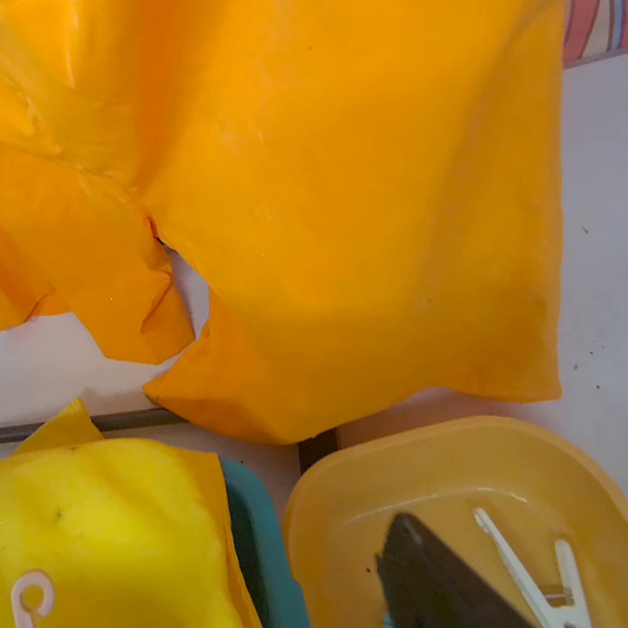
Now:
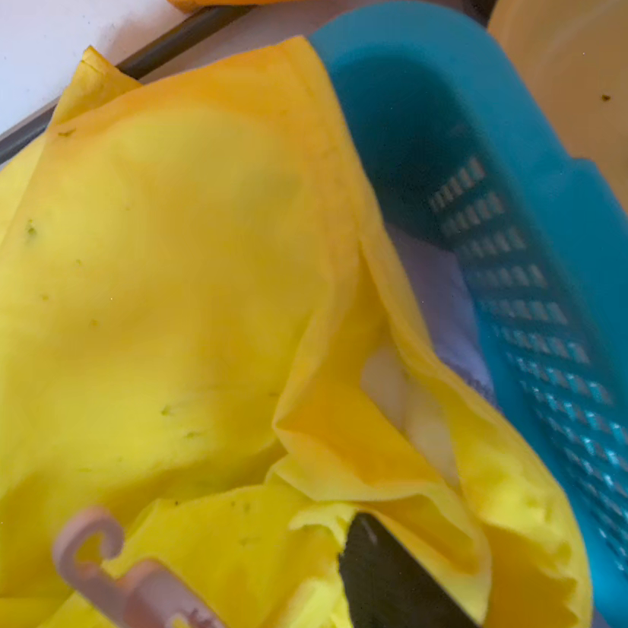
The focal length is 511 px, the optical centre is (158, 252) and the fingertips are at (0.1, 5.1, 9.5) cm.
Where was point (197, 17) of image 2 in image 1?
[156, 410]
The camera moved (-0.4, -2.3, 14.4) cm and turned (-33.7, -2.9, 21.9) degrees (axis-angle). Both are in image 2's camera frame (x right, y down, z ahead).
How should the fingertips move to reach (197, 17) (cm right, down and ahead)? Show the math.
Same point in image 1: (156, 410)
Lens distortion: small, but non-square pixels can throw off triangulation
Estimated depth: about 27.2 cm
Right of the camera: about 2.1 cm
Down from the camera: about -11.7 cm
Offset = (right, down, depth) - fingertips = (2.1, -11.7, 27.2) - (0.1, 5.1, 9.5) = (2.0, -16.8, 17.7) cm
Would closing now pinch that exact spot? no
